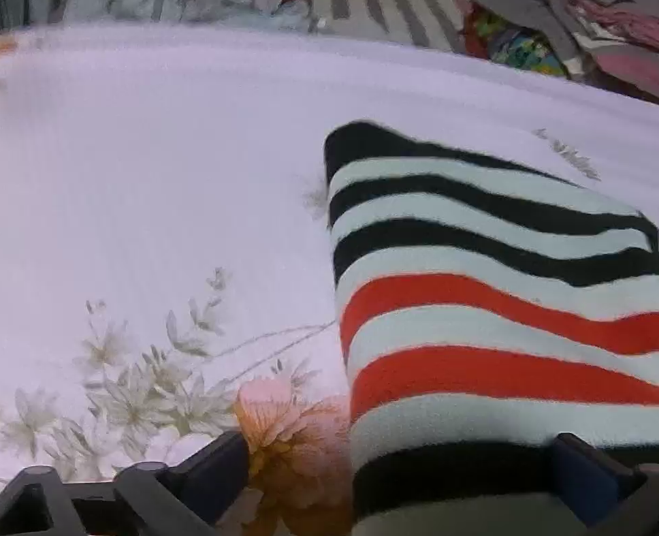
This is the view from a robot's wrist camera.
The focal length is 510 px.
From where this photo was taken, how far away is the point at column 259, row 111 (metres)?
~0.333 m
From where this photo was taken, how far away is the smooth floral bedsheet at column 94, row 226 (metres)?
~0.245 m
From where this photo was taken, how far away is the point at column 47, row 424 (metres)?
~0.174 m
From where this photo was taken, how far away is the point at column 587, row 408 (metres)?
~0.155 m
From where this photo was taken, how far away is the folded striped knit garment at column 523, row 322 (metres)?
~0.181 m
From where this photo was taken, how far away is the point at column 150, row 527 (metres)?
~0.075 m
